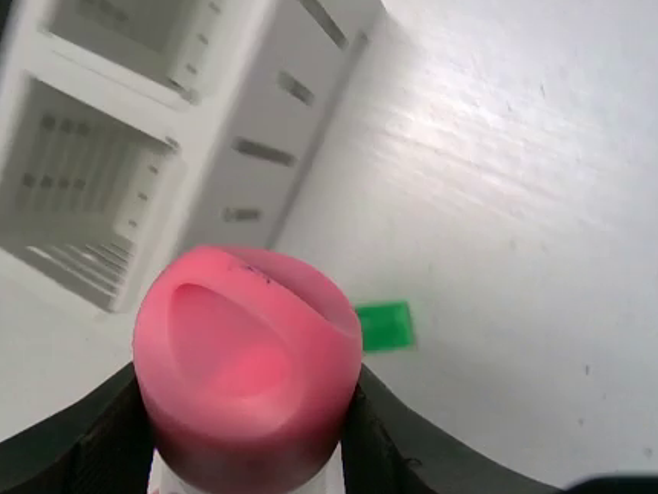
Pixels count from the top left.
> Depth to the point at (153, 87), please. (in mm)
229 millimeters
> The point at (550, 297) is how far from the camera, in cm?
32.4 centimeters
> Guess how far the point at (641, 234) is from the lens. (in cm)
31.3 centimeters
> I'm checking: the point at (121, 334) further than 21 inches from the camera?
Nope
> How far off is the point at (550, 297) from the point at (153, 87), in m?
0.224 meters
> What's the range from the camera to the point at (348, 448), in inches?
4.9 inches
